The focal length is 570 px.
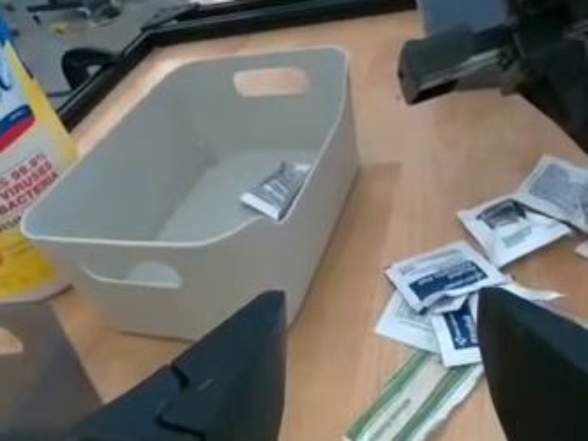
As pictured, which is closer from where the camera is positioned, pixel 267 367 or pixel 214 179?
pixel 267 367

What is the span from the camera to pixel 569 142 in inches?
14.29

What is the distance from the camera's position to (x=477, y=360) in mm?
254

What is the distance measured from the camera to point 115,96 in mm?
632

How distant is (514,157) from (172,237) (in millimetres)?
234

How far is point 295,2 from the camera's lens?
0.69 meters

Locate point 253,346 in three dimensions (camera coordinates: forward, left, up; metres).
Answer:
(0.081, 0.006, -0.018)

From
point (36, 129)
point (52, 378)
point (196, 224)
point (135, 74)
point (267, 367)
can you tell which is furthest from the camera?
point (135, 74)

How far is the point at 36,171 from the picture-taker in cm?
34.4

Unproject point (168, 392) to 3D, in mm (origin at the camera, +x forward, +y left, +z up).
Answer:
(68, 15, -20)

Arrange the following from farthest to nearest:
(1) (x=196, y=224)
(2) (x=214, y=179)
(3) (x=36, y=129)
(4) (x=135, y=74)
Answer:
(4) (x=135, y=74) > (2) (x=214, y=179) > (1) (x=196, y=224) > (3) (x=36, y=129)

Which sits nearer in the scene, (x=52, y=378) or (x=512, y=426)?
(x=512, y=426)

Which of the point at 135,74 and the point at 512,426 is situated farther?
the point at 135,74

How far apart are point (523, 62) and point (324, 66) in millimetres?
149

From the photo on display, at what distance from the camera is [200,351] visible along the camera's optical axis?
8.0 cm

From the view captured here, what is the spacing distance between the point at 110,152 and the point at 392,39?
1.057ft

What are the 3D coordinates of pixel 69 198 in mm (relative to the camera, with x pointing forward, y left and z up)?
(331, 127, 13)

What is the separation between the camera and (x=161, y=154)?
1.324 ft

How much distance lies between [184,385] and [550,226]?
0.895ft

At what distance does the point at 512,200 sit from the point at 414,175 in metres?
0.08

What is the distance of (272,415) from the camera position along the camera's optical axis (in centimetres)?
9.1

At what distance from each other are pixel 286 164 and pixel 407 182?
9.4 cm

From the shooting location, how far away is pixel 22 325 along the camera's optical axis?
25.2 centimetres
